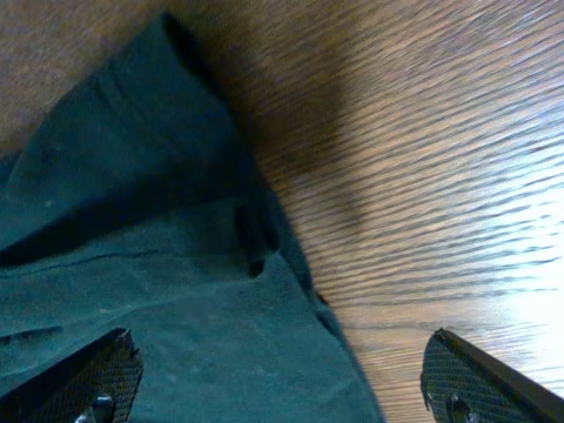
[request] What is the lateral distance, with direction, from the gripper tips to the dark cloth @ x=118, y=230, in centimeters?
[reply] Best guess: 5.8 centimeters left.
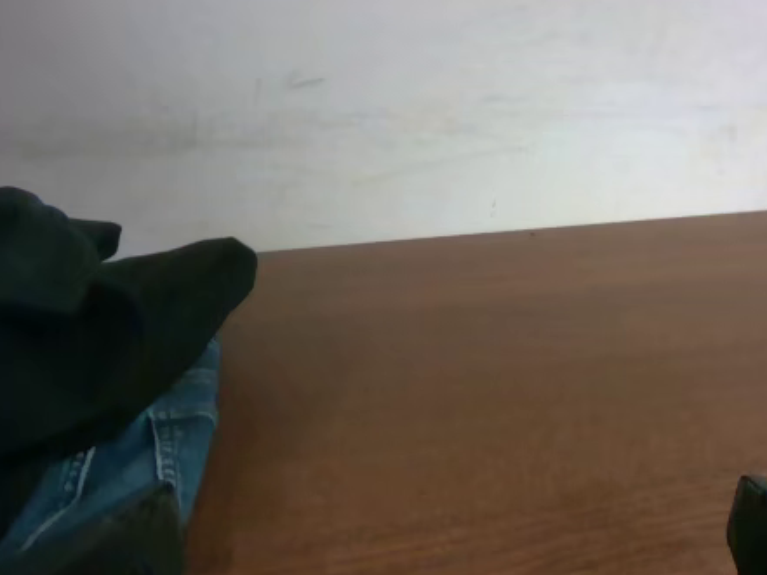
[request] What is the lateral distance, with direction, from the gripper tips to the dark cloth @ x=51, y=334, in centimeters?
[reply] Best guess: 16.5 centimeters left.
